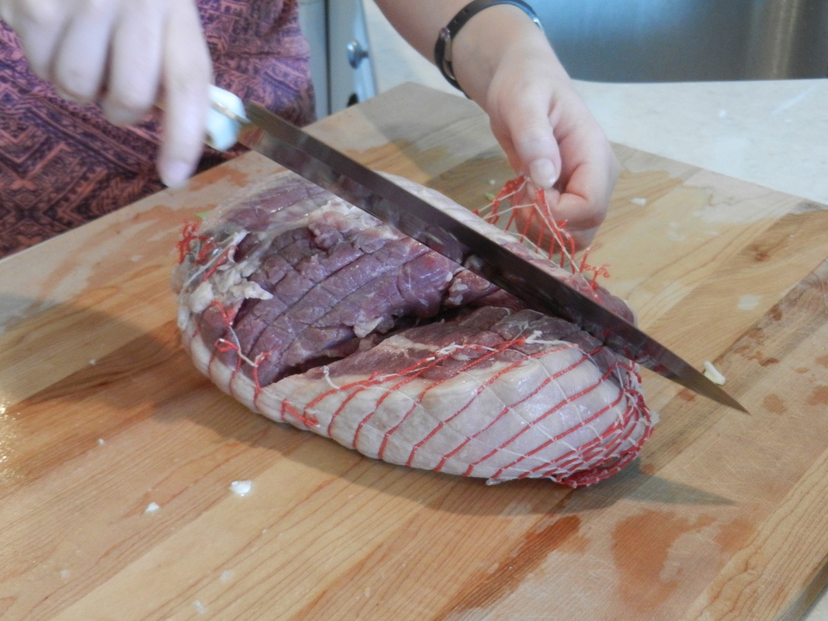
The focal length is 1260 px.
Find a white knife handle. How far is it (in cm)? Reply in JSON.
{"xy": [223, 119], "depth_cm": 61.2}
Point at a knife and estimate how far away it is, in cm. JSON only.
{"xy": [442, 232], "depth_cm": 65.1}
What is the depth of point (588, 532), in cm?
63.5
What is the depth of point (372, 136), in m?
0.949
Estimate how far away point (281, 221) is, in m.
0.727
